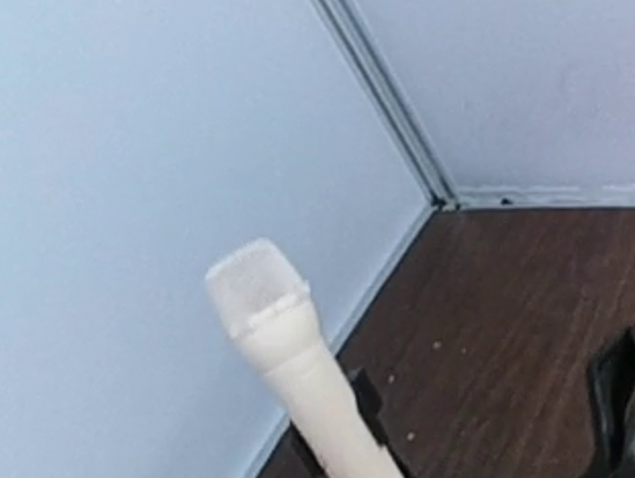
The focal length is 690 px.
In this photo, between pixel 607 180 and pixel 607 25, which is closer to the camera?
pixel 607 25

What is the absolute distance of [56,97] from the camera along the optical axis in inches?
24.11

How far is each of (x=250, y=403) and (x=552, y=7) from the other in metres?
0.532

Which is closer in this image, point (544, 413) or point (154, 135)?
point (544, 413)

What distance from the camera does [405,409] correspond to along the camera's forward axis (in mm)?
655

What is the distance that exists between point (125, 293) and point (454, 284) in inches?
14.04

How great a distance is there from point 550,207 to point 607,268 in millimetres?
149

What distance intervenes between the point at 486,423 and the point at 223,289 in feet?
1.166

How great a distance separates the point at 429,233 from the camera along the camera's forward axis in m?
0.866

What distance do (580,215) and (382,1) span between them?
34.3 cm

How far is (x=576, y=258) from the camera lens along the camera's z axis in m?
0.682

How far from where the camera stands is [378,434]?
1.088ft

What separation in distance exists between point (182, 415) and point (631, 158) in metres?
0.571

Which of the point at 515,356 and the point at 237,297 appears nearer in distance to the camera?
the point at 237,297

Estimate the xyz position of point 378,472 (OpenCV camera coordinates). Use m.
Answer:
(0.029, 0.116, 0.326)

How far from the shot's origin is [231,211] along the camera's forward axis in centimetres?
73.6

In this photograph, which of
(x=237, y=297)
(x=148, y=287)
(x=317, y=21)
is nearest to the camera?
(x=237, y=297)

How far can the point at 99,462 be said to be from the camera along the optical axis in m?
0.620

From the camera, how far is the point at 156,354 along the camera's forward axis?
0.669 metres

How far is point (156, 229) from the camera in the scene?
678 millimetres

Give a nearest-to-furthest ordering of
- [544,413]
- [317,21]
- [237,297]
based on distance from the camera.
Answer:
[237,297] < [544,413] < [317,21]

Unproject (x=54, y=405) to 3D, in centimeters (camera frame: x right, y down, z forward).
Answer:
(-24.8, 14.5, 59.6)

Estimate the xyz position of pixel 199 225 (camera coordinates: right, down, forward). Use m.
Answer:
(-0.123, -0.015, 0.710)
